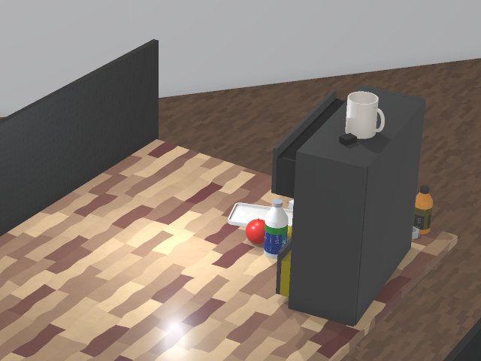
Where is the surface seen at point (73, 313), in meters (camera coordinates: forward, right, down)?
(3.758, -0.462, 0.366)

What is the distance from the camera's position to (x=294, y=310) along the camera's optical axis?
380.1 cm

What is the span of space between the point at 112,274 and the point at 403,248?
86.5 cm

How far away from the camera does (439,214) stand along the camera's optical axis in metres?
6.218

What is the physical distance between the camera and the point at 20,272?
12.907ft

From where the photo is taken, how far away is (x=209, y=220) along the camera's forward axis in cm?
422.7

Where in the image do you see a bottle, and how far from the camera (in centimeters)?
(423, 210), 415.0 centimeters

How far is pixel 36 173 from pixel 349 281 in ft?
3.572

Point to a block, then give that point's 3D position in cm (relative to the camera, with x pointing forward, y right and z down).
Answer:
[348,139], at (360.4, 28.6, -10.8)

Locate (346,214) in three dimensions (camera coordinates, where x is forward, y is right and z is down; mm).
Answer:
(3590, 279, 90)

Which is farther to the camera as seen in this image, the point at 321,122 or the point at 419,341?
the point at 419,341

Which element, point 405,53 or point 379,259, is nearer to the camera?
point 379,259

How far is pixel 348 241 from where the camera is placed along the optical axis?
11.889 ft

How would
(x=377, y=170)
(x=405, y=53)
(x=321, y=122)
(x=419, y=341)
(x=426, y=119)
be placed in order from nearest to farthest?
(x=377, y=170)
(x=321, y=122)
(x=419, y=341)
(x=426, y=119)
(x=405, y=53)

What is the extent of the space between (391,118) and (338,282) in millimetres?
478

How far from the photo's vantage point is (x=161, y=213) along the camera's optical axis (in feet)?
13.977

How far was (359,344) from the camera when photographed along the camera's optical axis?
5296mm

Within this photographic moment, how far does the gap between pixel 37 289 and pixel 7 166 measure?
1.361 feet

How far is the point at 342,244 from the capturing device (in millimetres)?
3635
